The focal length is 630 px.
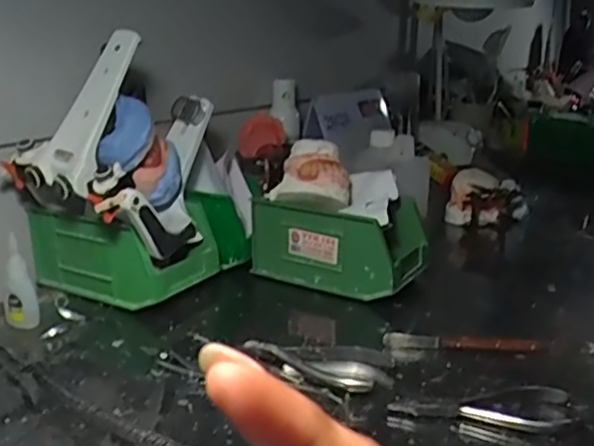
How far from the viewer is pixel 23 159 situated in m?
0.58

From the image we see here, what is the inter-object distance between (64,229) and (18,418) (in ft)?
0.75

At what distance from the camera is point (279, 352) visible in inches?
19.87

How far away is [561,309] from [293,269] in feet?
0.87

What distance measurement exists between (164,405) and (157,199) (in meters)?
0.23

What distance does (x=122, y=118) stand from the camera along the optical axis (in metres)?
0.56

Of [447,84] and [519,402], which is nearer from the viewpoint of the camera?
[519,402]

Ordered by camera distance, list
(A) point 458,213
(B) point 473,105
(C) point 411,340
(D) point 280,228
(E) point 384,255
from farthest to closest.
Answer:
(B) point 473,105
(A) point 458,213
(D) point 280,228
(E) point 384,255
(C) point 411,340

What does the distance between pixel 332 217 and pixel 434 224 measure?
29.3 centimetres

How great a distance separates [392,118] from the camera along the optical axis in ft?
3.93

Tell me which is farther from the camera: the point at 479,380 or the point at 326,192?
the point at 326,192

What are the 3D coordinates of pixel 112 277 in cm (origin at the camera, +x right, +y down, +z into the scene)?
(-17.6, 5.2, 60.2)

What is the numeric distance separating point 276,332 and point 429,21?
0.97 meters

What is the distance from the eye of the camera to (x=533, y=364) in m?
0.51

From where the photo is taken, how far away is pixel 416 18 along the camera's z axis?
4.398 feet

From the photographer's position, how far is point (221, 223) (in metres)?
0.68

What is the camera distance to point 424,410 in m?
0.44

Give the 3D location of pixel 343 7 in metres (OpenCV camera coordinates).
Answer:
(0.088, -0.407, 1.200)

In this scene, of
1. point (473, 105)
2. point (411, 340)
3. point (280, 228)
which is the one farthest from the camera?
point (473, 105)

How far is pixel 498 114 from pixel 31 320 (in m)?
1.21

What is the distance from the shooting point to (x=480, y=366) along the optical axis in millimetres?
507

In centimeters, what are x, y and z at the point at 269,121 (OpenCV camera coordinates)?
(-3.6, -13.1, 82.1)

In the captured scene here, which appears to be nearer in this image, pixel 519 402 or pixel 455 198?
pixel 519 402
